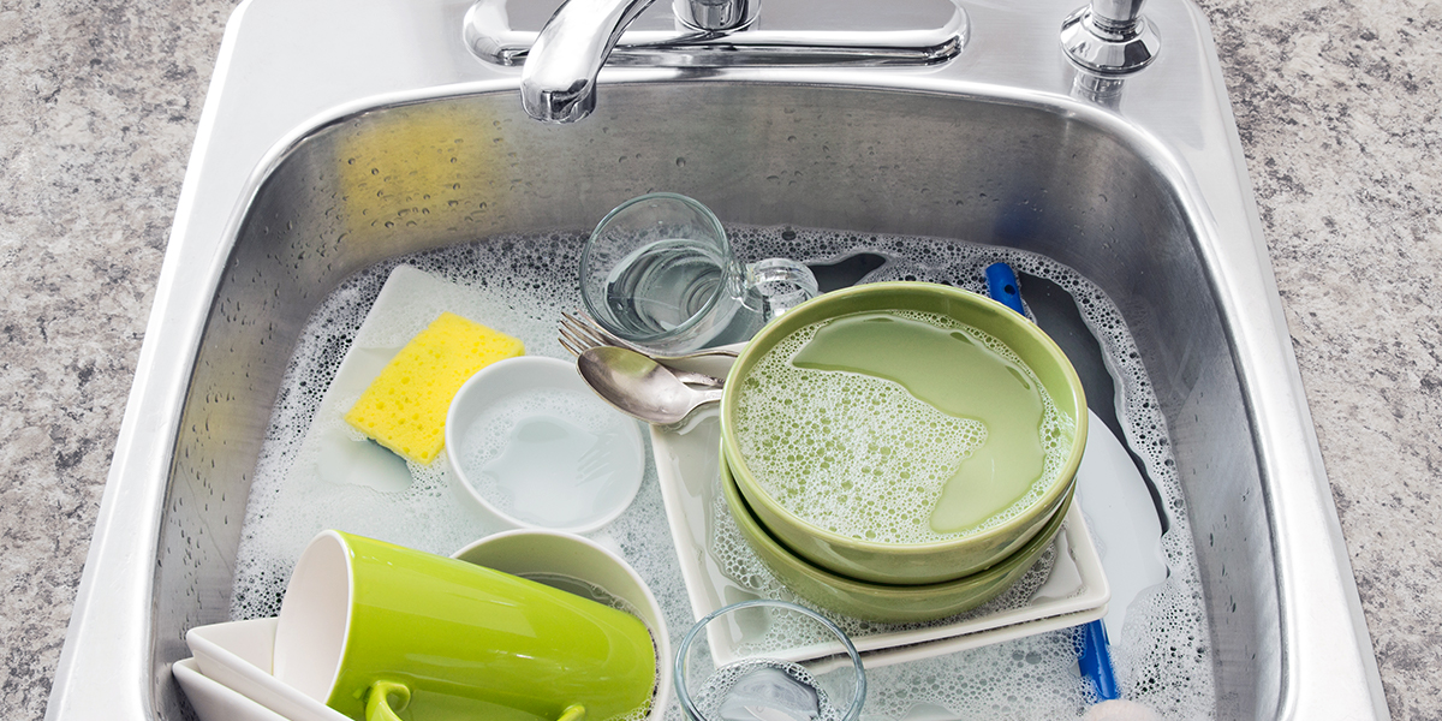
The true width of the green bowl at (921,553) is 13.2 cm.
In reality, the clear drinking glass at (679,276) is 7.5 cm wide.
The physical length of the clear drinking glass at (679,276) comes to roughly 11.6 cm.
